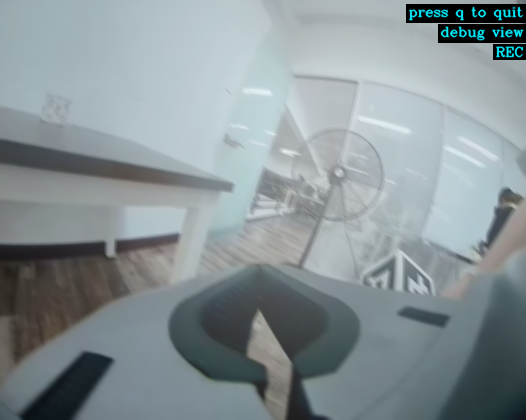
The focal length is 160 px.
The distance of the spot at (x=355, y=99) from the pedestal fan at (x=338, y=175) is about 1.32 meters.
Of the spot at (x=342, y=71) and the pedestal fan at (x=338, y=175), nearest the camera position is the pedestal fan at (x=338, y=175).
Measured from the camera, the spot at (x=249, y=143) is 1.78 meters away.
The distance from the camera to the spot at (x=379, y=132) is 1.58 meters.
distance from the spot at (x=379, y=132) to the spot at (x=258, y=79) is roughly 1.64 meters
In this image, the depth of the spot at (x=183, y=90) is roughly 0.86 meters.
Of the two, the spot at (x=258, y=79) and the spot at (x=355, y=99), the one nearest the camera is the spot at (x=258, y=79).
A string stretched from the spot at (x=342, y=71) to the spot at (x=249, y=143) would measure 1.80 meters.
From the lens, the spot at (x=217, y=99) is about 1.14 meters away.
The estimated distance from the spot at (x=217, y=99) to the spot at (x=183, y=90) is 0.35 meters.
